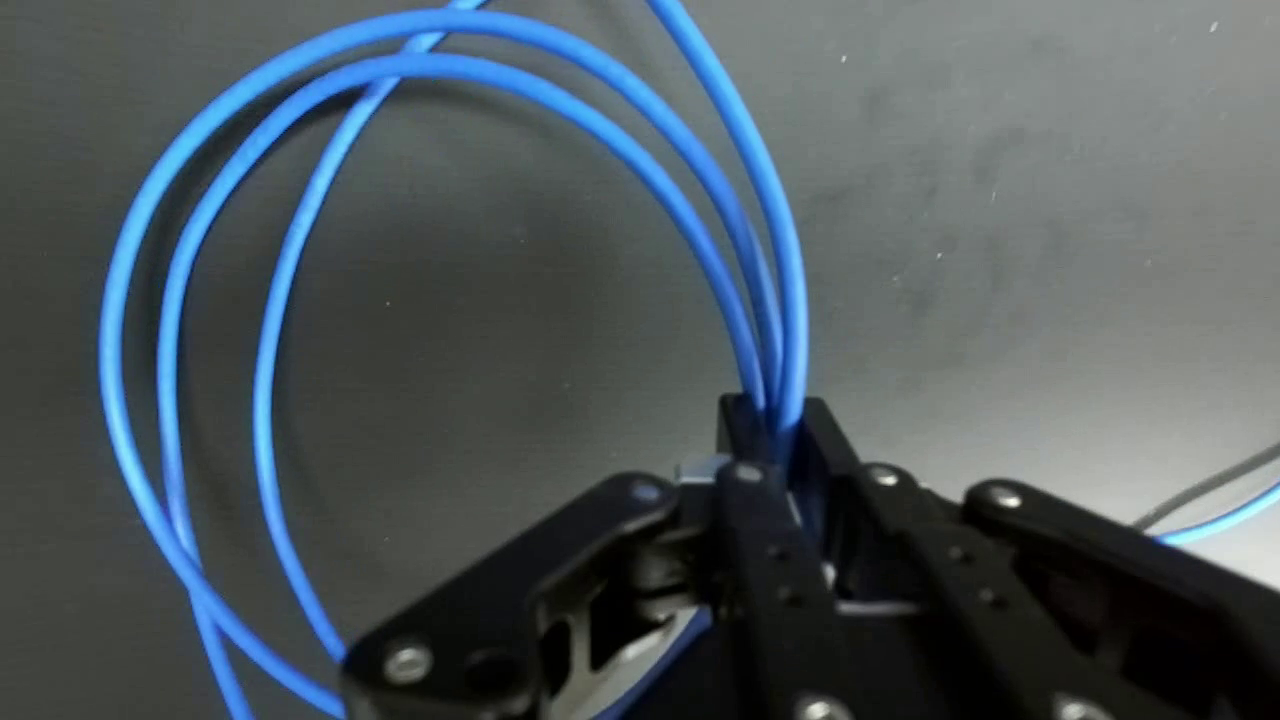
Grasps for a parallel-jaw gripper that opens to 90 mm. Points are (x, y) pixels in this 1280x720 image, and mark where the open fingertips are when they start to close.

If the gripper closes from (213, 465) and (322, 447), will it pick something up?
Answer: No

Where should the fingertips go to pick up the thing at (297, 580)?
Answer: [[269, 560], [335, 548]]

